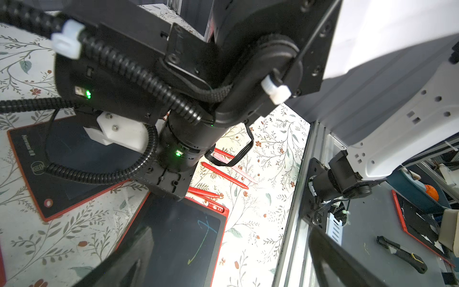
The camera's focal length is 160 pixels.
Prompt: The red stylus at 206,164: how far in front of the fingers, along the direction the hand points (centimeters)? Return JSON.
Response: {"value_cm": 21.8}

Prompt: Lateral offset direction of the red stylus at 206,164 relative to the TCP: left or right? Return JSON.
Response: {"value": "left"}

